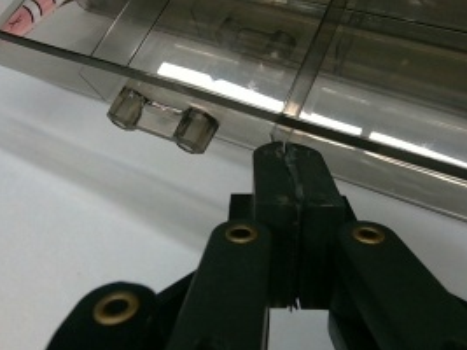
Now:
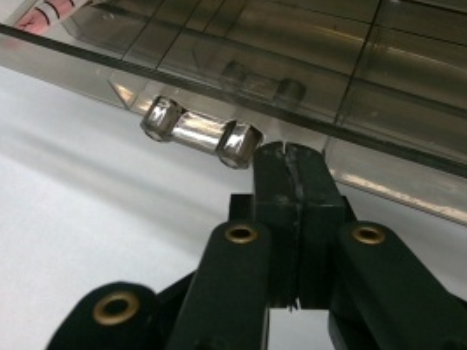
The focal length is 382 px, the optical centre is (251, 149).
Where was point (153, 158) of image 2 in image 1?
hidden
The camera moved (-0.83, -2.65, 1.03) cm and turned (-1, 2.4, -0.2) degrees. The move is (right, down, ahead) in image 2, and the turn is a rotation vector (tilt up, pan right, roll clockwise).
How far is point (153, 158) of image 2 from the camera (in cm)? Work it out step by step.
In image 1: hidden, so can't triangulate
Depth: about 16.8 cm
